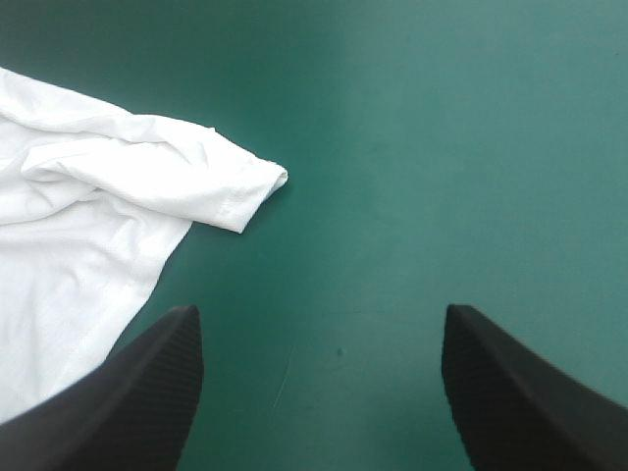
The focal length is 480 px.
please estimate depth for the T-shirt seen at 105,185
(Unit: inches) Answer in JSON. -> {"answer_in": 14.8}
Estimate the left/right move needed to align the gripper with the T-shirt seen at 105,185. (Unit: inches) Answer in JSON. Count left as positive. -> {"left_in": 6.4}
